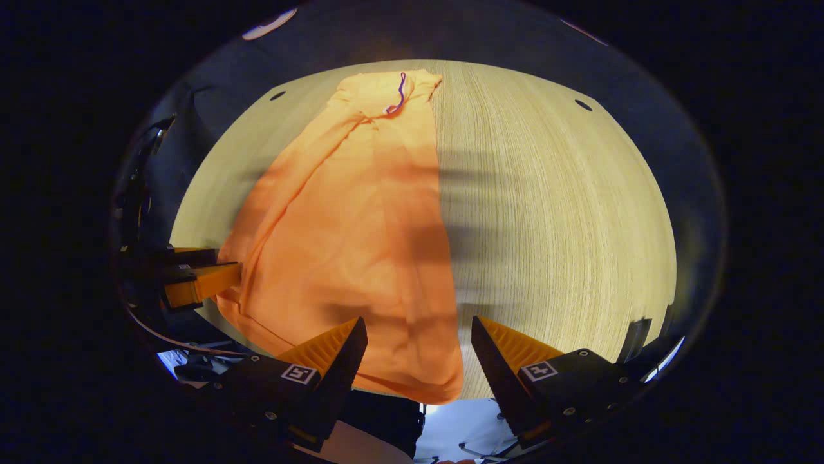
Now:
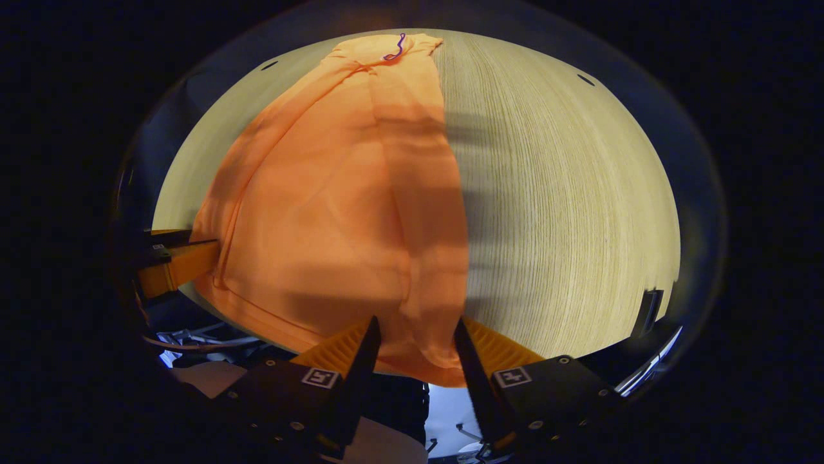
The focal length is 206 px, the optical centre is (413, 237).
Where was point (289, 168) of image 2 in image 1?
[304, 222]
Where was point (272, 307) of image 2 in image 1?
[291, 341]
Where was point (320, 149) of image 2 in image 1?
[331, 207]
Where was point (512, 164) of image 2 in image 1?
[502, 220]
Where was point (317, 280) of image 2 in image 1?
[331, 322]
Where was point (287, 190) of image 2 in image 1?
[303, 243]
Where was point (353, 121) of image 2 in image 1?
[359, 180]
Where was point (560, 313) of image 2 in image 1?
hidden
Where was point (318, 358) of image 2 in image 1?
on the gripper
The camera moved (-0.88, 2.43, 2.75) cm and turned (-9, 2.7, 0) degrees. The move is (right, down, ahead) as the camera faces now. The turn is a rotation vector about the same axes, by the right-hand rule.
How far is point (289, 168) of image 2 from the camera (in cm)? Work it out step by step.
Same point in image 1: (304, 222)
Lens distortion: too large to triangulate
Estimated depth ≈ 15.3 cm
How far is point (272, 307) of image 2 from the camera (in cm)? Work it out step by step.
Same point in image 1: (291, 341)
Lens distortion: too large to triangulate
Estimated depth ≈ 13.8 cm
